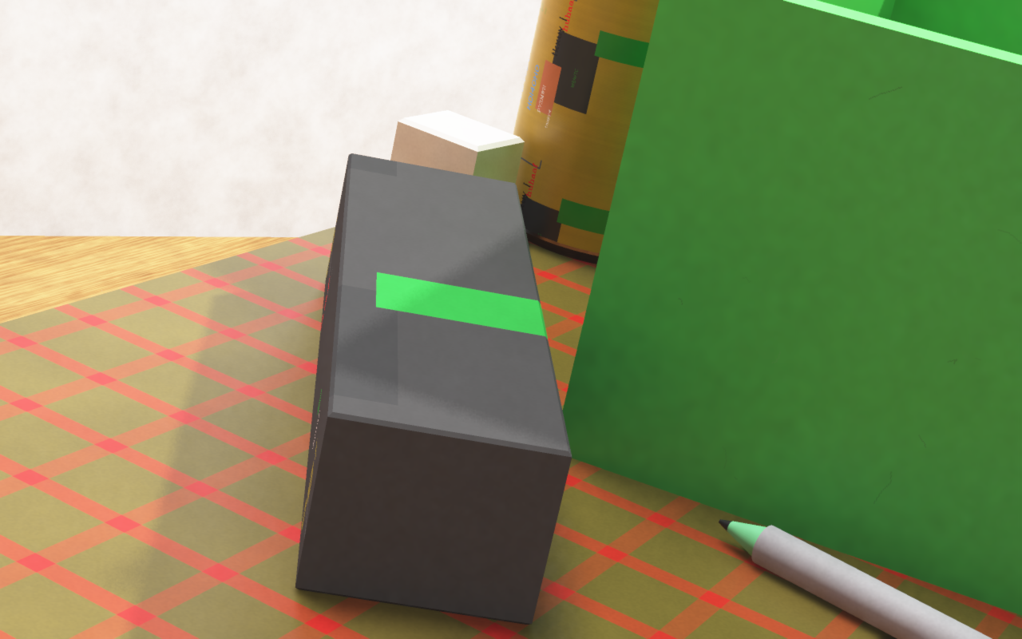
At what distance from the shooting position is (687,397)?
448 mm

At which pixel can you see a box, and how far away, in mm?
[432,401], 377 mm

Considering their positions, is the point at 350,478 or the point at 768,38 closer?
the point at 350,478

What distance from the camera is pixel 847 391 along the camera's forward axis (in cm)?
43.4

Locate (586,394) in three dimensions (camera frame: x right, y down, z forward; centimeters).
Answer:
(1.8, 1.8, 45.7)

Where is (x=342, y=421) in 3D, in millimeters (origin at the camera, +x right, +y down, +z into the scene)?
(-32, 19, 363)

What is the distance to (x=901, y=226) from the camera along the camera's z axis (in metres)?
0.420

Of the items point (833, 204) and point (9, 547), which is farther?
point (833, 204)

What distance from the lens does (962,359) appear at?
0.422 m

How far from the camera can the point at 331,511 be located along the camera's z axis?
1.211 feet

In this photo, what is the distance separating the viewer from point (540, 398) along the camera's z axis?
1.281 feet

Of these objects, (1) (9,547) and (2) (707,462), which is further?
(2) (707,462)

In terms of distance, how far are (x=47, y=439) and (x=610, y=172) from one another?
23.4cm

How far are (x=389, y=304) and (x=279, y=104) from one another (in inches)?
108.22

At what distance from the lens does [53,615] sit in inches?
13.73

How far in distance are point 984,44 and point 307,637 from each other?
0.417 meters

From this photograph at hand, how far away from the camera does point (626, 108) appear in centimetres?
58.7
